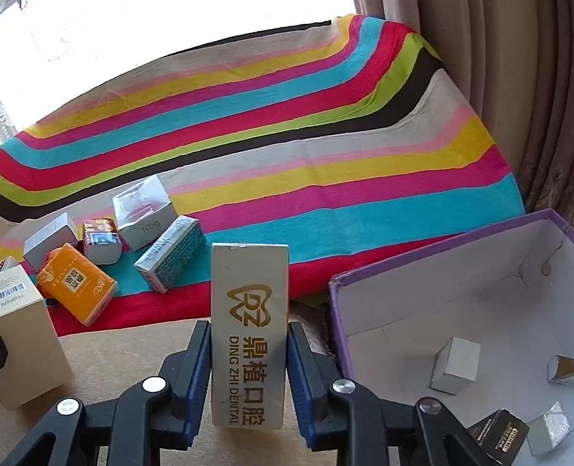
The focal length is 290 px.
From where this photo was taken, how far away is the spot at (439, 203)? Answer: I'd estimate 0.283 m.
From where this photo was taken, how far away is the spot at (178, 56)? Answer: I'd estimate 0.568 m.
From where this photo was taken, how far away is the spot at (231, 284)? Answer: I'd estimate 0.108 m.
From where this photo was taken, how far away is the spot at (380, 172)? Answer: I'd estimate 0.335 m.
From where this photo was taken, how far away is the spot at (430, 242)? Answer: I'd estimate 0.247 m.
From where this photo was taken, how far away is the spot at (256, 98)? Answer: I'd estimate 0.538 m.
